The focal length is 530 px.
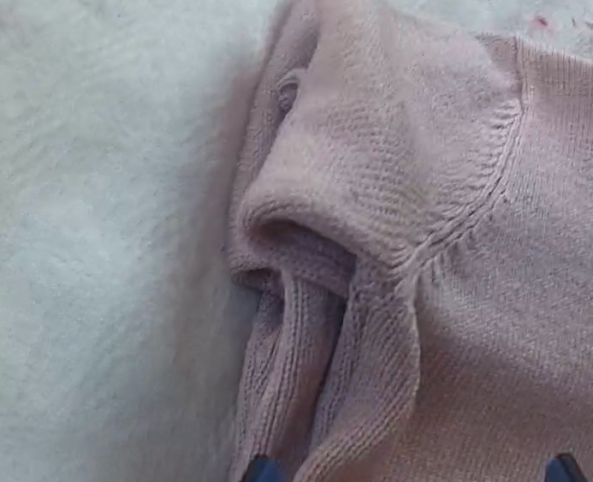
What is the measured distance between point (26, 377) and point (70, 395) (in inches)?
0.60

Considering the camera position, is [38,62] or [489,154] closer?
[38,62]

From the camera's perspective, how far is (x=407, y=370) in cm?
14.9

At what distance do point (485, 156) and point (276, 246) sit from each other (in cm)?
9.2

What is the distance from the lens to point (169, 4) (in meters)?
0.201

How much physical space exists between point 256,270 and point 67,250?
67 millimetres

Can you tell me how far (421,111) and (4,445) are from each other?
178 mm

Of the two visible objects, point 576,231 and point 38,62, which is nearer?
point 38,62

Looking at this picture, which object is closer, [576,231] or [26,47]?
[26,47]

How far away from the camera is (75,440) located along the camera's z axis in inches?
5.59

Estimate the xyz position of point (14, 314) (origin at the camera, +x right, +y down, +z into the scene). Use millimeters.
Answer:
(-88, 18, 143)

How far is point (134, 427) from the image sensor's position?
154 mm

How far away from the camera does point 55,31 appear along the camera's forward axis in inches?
6.61

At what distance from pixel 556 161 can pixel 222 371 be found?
6.35 inches

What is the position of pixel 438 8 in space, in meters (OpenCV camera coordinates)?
(0.092, -0.170, 0.343)

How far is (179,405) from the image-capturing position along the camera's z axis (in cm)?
16.5

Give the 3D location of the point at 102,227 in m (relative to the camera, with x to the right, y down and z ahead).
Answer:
(-0.066, -0.007, 0.169)

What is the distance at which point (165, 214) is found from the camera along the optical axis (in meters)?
0.185

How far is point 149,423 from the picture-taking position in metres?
0.157

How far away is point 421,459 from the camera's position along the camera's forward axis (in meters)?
0.160

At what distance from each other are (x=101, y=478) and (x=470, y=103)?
196 millimetres
